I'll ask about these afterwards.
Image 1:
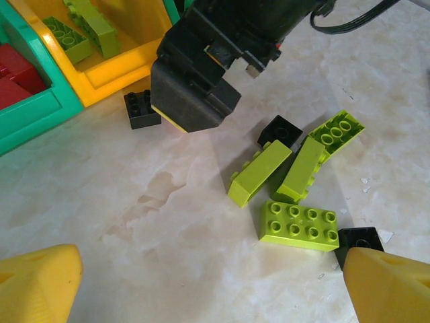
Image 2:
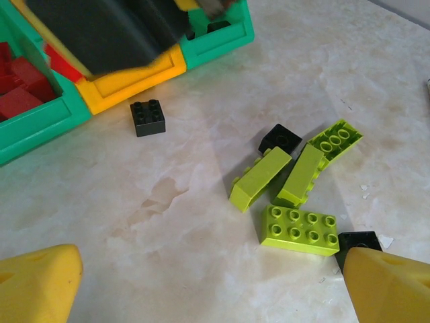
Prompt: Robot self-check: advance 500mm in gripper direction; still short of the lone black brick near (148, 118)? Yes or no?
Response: no

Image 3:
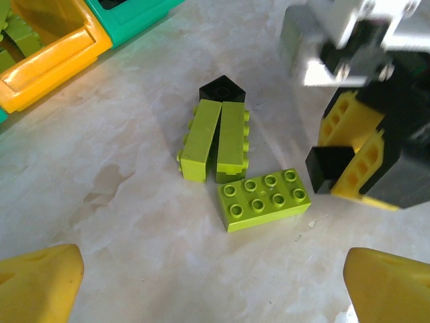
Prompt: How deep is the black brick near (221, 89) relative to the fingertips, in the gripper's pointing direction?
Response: 184mm

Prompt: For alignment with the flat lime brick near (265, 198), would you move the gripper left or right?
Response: right

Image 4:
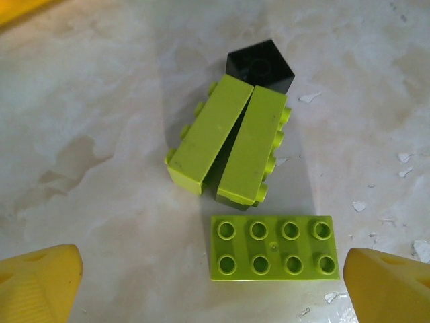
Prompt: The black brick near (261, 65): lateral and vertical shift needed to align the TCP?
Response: right: 30mm / up: 55mm

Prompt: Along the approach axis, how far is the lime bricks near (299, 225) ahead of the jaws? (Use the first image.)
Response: 108mm

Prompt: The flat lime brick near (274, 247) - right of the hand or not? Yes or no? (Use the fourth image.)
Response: yes

